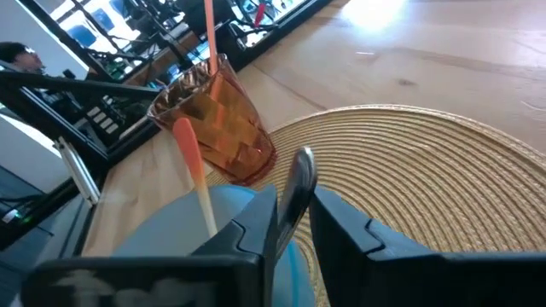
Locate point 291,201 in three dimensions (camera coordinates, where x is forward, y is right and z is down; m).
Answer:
(0.106, 0.008, 0.019)

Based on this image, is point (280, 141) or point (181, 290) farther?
point (280, 141)

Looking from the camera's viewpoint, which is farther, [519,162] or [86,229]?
[86,229]

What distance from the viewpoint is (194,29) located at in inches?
20.22

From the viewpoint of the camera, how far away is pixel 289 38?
557mm

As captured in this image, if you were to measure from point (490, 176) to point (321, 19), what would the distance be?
46.2 cm

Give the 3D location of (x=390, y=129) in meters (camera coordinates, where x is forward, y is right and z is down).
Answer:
(0.240, 0.103, -0.020)

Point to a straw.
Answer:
[212,39]

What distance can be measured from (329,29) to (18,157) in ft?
13.261

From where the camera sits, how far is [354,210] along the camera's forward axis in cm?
8.2

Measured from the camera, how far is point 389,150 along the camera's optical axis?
223 millimetres

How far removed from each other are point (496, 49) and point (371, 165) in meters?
0.153

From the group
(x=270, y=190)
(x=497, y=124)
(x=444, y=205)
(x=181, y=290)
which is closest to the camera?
(x=181, y=290)

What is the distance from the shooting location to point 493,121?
0.194m

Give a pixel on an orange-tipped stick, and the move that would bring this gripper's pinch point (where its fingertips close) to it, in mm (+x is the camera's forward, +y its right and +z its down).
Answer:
(192, 170), offset (79, -63, -6)

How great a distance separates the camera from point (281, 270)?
129 millimetres

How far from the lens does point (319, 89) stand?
355 millimetres

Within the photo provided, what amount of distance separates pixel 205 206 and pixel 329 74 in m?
0.255

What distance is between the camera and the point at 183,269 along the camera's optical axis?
0.034 metres
